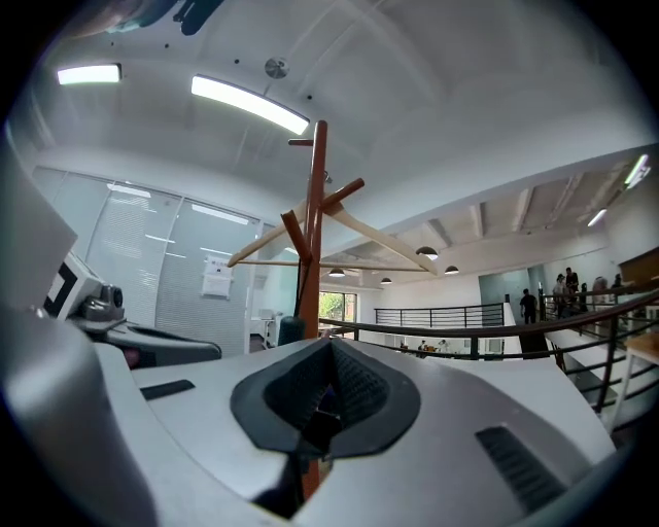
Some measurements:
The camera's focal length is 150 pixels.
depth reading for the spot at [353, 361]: 0.08 m
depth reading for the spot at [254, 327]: 3.76 m
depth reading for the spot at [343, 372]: 0.08 m
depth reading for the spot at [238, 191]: 1.93 m
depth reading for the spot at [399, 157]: 1.81 m
